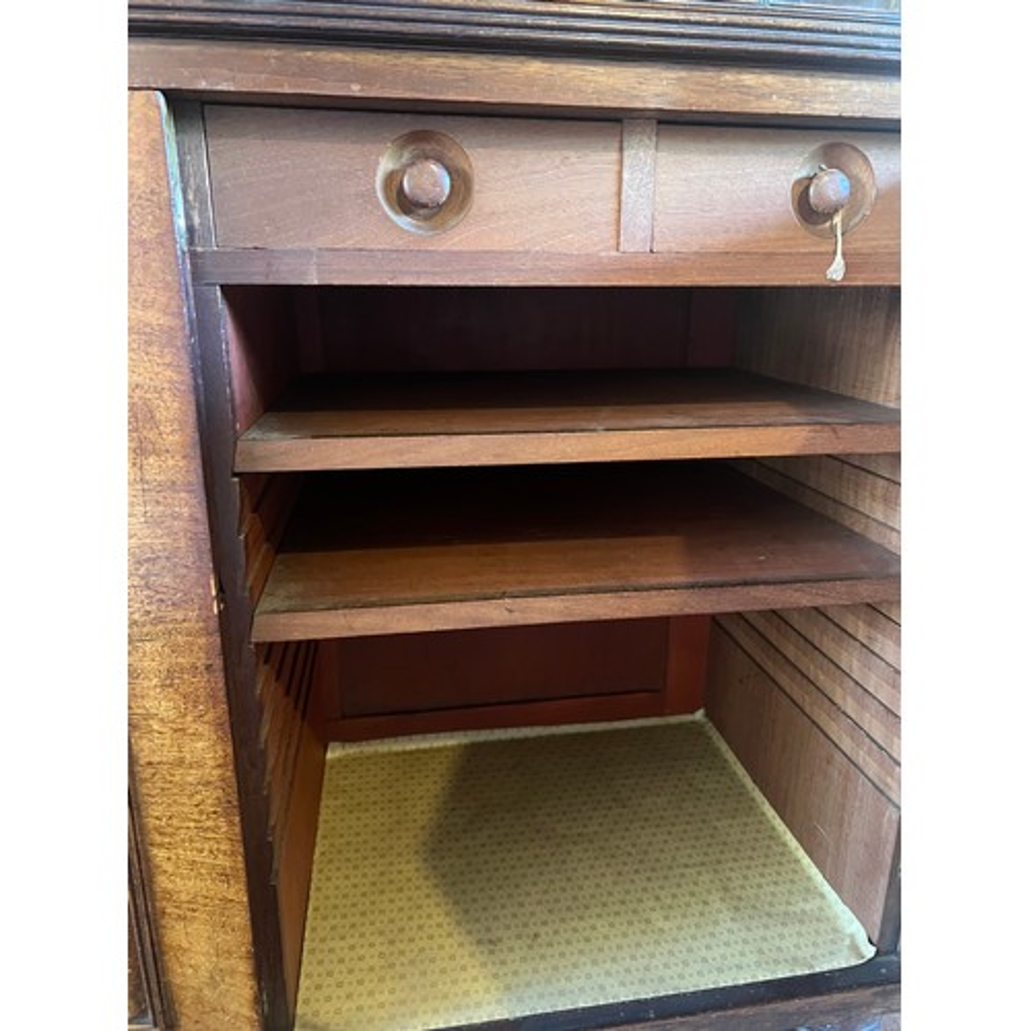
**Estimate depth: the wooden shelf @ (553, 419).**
That's 33.6 inches.

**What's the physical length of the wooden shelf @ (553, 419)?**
Around 19.6 inches, longest side.

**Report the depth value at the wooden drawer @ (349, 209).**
29.0 inches or so.

